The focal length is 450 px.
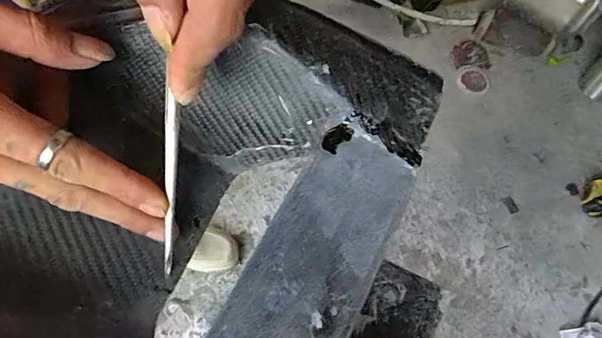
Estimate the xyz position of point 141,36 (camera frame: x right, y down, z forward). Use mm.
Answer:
(-81, -66, 230)

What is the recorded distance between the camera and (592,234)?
1135 millimetres

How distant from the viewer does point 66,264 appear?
8.38 inches

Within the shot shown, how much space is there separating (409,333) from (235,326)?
111 millimetres

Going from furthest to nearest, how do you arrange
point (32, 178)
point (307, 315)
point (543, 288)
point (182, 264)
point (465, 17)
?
point (465, 17) → point (543, 288) → point (182, 264) → point (32, 178) → point (307, 315)

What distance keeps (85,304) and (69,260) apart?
2.5 cm

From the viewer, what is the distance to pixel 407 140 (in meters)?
0.23

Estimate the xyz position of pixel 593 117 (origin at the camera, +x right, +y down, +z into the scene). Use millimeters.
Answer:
(866, -149, 1394)

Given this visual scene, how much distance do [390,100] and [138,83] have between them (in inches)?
5.25

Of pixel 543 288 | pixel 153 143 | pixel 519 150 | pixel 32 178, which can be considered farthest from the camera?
pixel 519 150

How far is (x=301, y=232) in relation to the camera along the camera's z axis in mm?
191

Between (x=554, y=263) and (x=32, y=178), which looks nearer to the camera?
(x=32, y=178)

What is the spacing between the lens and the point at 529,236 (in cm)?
114.3

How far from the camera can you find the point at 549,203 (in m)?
1.20

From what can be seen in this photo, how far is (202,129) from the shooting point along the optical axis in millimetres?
249

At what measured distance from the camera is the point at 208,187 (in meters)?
0.25

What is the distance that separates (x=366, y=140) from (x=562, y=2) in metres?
1.27

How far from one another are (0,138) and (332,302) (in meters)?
0.15

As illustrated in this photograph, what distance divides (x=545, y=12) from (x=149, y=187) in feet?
4.42

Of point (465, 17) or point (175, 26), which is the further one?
point (465, 17)

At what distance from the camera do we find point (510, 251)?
1.12 m

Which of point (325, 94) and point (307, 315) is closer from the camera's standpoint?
point (307, 315)

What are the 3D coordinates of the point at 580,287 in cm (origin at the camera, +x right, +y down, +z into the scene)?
(64.8, 27.8, 106.2)
